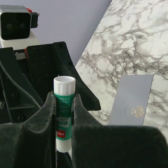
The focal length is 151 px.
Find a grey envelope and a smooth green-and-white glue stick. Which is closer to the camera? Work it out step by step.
Grey envelope: pixel (130, 99), depth ≈ 44.0 cm
Smooth green-and-white glue stick: pixel (64, 88), depth ≈ 12.9 cm
Comparison: 12.9 < 44.0
Closer to the camera: smooth green-and-white glue stick
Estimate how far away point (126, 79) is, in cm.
48.5
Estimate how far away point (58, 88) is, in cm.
13.0
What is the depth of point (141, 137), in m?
0.032
